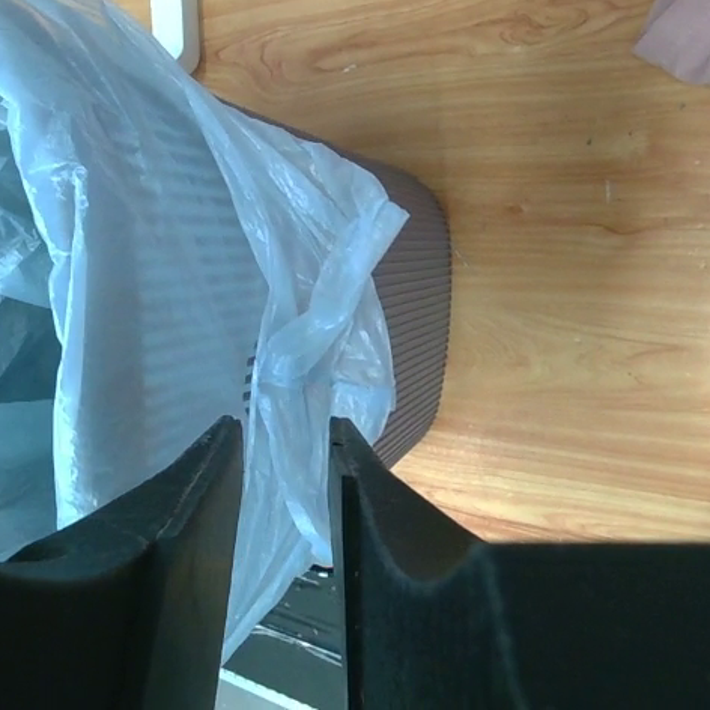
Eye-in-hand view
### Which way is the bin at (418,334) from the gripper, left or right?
Right.

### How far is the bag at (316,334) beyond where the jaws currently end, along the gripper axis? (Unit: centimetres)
3.9 cm.

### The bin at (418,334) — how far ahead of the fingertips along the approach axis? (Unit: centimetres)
15.4 cm.

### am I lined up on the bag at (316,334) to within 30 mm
Yes.

